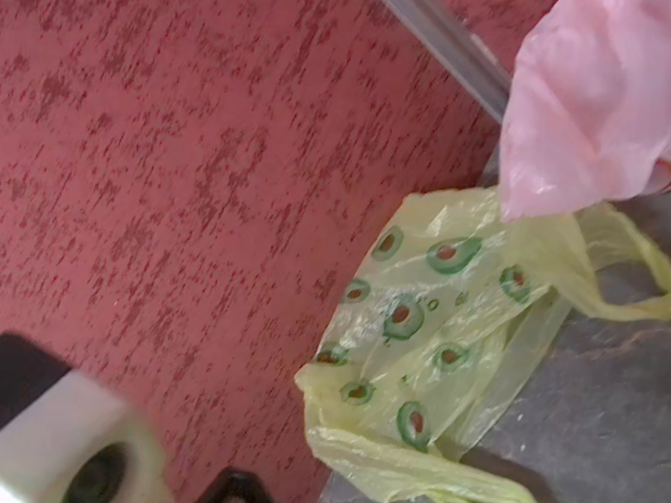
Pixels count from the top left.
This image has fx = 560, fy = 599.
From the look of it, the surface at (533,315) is 54.7 cm from the camera.
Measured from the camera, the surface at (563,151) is 44.3 cm away.
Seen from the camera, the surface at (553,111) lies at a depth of 46.5 cm.
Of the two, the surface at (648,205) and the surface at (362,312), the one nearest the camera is the surface at (648,205).
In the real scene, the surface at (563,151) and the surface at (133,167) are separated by 43.4 cm, point to point.
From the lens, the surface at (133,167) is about 62.3 cm away.
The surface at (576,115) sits 46.2 cm from the camera.
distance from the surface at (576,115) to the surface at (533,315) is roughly 17.9 cm
